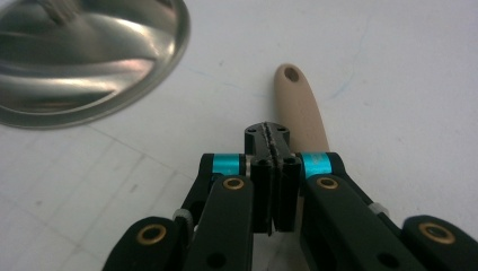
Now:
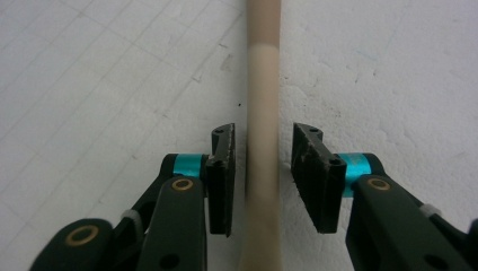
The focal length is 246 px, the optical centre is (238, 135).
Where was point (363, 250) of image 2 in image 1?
on the gripper
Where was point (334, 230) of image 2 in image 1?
on the gripper
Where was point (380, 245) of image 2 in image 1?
on the gripper
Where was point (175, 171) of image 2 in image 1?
on the gripper
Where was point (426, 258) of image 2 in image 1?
on the gripper
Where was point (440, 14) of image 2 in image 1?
out of view
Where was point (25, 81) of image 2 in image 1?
out of view
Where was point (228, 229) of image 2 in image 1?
on the gripper
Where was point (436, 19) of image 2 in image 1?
out of view
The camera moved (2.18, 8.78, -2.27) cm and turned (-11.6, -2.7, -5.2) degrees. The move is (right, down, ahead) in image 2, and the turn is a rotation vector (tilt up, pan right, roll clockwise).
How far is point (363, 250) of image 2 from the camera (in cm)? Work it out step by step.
Match in image 1: it moves with the camera, so can't triangulate
Depth ≈ 6.4 cm
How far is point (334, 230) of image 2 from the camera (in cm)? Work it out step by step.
Match in image 1: it moves with the camera, so can't triangulate
Depth ≈ 7.4 cm
